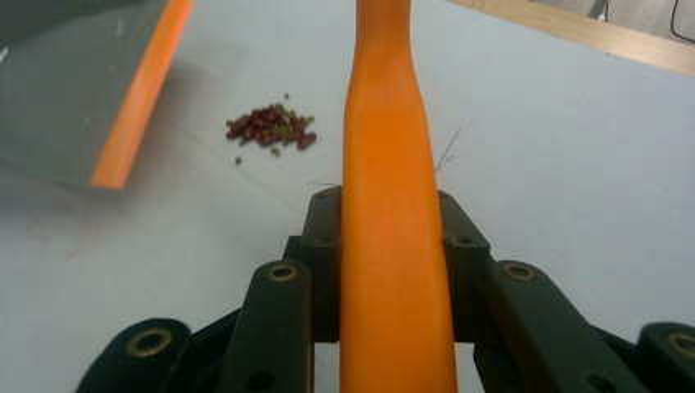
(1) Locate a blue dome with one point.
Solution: Not in this picture.
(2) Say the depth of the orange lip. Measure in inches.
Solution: 8.8
